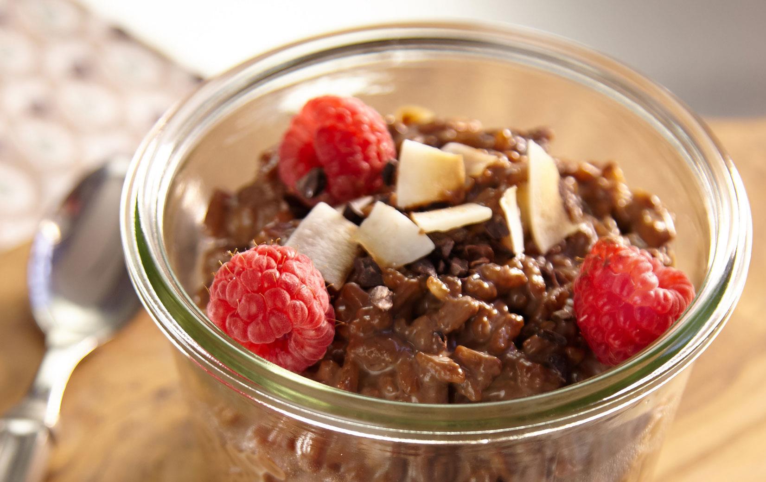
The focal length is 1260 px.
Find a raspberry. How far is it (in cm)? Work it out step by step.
Location: (273, 306)
Edge pixels: (224, 263), (324, 350)
Apparent span = sqrt((324 - 224)^2 + (350 - 263)^2) = 133 px
Real span ≈ 2.2 cm
Depth = focal length * real span / apparent span = 1260 * 2.2 / 133 = 20.8 cm
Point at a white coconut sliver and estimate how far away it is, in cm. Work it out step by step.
Location: (545, 200)
Edge pixels: (533, 141), (552, 245)
Apparent span = sqrt((552 - 533)^2 + (245 - 141)^2) = 106 px
Real span ≈ 1.9 cm
Depth = focal length * real span / apparent span = 1260 * 1.9 / 106 = 22.6 cm
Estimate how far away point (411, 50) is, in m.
0.272
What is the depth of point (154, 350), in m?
0.292
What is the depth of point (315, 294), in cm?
20.8
